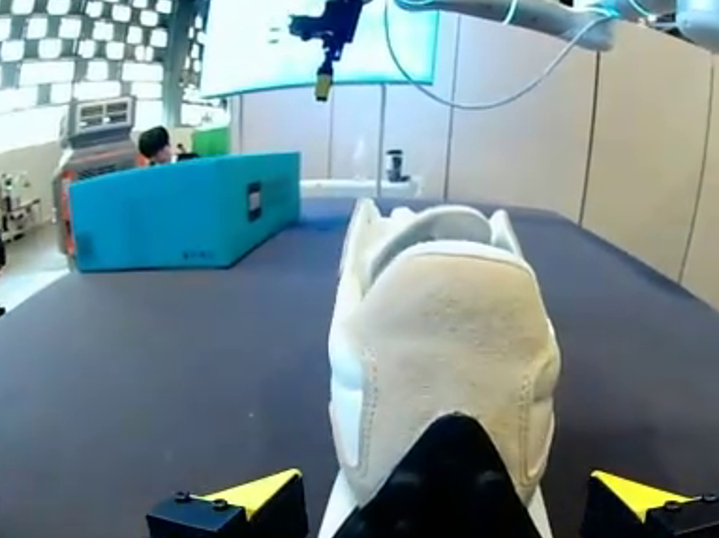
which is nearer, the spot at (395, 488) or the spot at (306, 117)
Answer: The spot at (395, 488)
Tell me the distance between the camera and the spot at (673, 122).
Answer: Roughly 171.3 centimetres
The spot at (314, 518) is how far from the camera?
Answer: Roughly 14.7 centimetres
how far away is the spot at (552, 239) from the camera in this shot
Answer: Roughly 68.0 centimetres
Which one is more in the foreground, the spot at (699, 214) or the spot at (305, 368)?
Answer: The spot at (305, 368)
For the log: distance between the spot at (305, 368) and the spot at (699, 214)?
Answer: Roughly 265.8 centimetres
